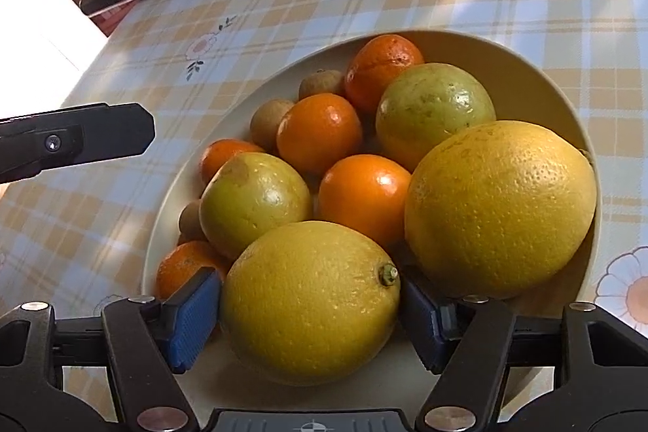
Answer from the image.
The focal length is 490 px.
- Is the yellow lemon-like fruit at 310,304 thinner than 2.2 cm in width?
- no
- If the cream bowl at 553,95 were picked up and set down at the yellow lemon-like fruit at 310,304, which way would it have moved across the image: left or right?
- left
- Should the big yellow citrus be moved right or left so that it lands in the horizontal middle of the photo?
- left
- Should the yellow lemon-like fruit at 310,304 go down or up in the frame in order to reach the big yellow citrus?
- up
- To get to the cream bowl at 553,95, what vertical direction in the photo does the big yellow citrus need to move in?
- up
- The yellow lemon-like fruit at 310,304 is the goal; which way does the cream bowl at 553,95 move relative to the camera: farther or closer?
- closer
